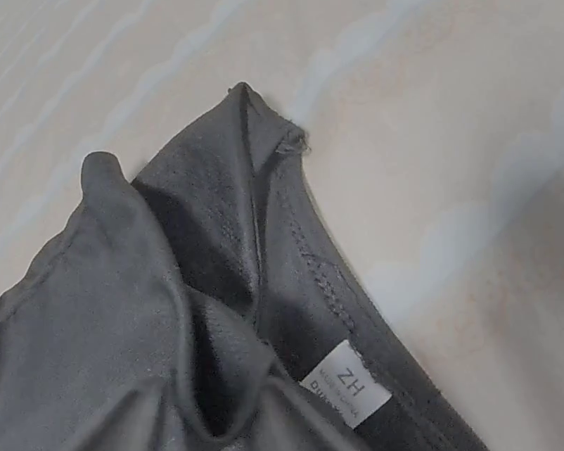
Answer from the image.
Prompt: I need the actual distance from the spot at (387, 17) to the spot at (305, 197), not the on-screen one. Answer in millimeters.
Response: ~81 mm

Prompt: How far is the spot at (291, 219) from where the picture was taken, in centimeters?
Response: ~12.2 cm

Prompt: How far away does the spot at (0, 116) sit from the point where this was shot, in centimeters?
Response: ~25.6 cm

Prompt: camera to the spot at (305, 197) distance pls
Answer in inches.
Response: ~4.8 in

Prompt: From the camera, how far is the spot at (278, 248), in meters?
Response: ~0.124 m

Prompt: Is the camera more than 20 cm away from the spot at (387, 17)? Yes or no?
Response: no

